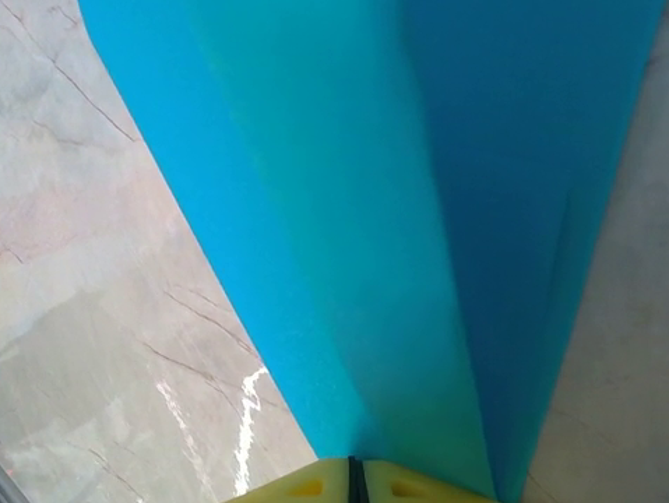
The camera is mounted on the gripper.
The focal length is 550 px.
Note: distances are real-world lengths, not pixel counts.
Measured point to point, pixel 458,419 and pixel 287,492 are 2.6 centimeters apart.
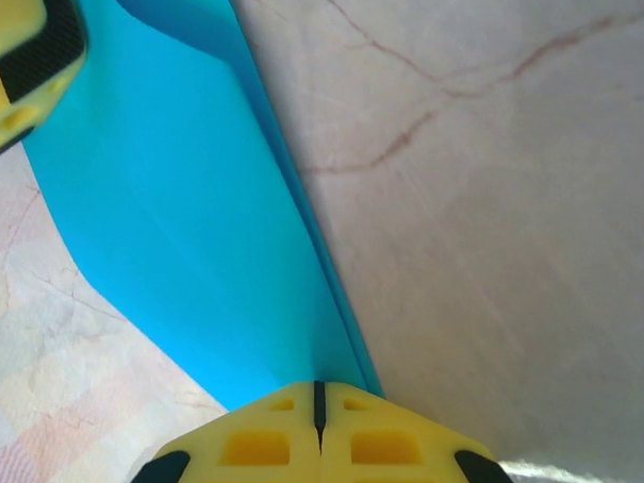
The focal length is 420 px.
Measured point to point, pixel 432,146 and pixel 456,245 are 1.6 centimeters apart.
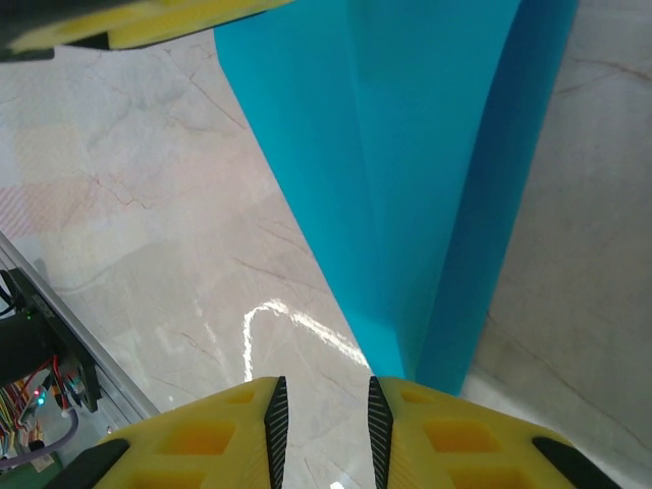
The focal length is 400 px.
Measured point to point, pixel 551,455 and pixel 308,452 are 12.1 centimeters apart.
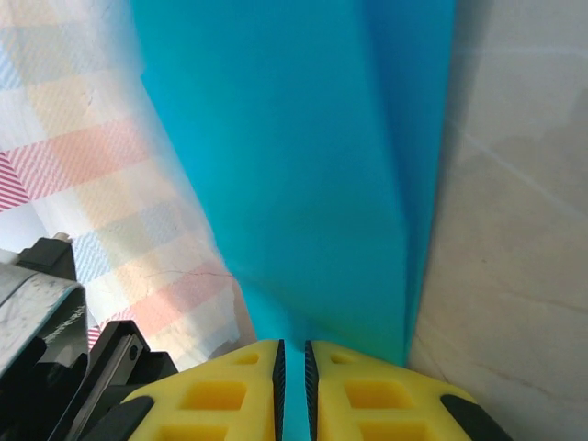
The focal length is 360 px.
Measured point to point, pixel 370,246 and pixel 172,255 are 11.5 centimeters apart.
